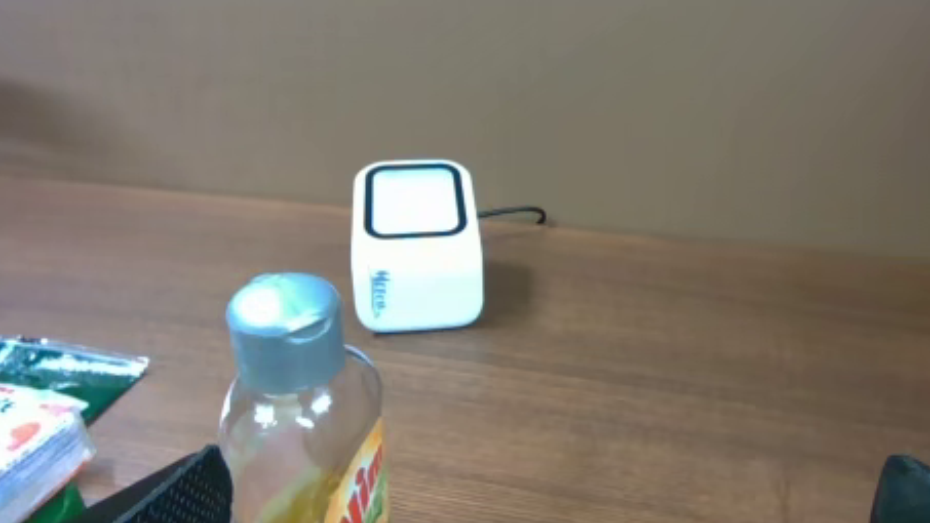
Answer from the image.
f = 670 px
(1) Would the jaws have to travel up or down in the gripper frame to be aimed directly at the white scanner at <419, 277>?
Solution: Down.
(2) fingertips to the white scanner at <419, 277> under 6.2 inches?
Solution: No.
